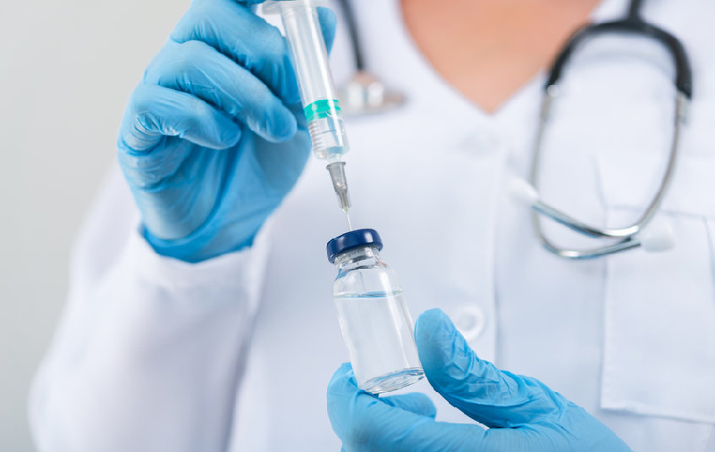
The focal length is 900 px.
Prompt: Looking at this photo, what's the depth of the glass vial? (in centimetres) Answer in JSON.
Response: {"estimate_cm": 34.7}

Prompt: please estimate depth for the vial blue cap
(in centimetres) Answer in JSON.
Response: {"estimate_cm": 31.8}

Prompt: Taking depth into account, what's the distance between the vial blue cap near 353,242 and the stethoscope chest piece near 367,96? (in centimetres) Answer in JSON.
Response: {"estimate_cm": 16.3}

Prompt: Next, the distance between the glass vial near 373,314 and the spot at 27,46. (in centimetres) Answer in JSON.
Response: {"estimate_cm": 31.7}

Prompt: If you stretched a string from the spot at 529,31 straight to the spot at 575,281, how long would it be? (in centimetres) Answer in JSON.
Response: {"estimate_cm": 15.1}

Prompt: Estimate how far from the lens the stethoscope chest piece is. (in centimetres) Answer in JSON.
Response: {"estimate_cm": 46.3}

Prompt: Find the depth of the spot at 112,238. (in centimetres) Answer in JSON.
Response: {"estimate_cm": 49.4}

